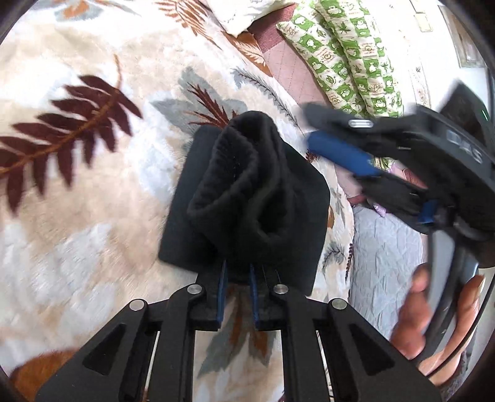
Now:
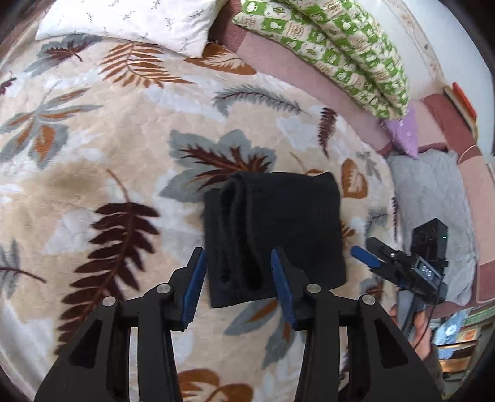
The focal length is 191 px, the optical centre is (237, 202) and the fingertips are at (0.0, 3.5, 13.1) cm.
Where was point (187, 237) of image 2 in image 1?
[159, 157]
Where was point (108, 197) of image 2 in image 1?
[101, 72]
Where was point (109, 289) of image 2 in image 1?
[34, 165]
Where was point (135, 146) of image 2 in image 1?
[151, 56]
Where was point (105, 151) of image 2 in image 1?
[123, 41]
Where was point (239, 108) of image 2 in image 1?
[251, 90]
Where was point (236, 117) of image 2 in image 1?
[246, 93]
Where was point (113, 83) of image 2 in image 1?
[158, 9]
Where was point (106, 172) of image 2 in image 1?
[113, 55]
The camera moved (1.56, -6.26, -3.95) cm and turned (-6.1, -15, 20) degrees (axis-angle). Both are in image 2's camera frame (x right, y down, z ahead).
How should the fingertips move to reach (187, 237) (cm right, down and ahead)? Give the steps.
In image 1: (159, 157)
Lens distortion: small
With the camera's turn undone = (159, 157) rotated by (6.1, 15, -20) degrees = (198, 159)
Disparity in y = 159 - 237 = -78 px
Pixels from centre = 159 - 202 = -43 px
Depth = (focal length * move down - pixels from centre * move ahead) / disparity = (191 * (-6.26) - (-43) * (-3.95)) / (-78) = (-1195.66 - 169.85) / (-78) = -1365.51 / (-78) = 17.5 cm
Right of the camera: about -4.9 cm
Down from the camera: about 3.3 cm
From the fingertips = (right, down, depth) - fingertips = (-4.9, 3.3, 17.5) - (0.0, 3.5, 13.1) = (-4.9, -0.2, 4.4) cm
Between the fingers? no
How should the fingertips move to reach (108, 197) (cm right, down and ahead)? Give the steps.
In image 1: (101, 72)
Lens distortion: too large to triangulate
Depth by eye: about 14.4 cm
Right of the camera: about -11.7 cm
Down from the camera: about -0.5 cm
From the fingertips = (right, down, depth) - fingertips = (-11.7, -0.5, 14.4) - (0.0, 3.5, 13.1) = (-11.7, -4.0, 1.3) cm
Between the fingers? no
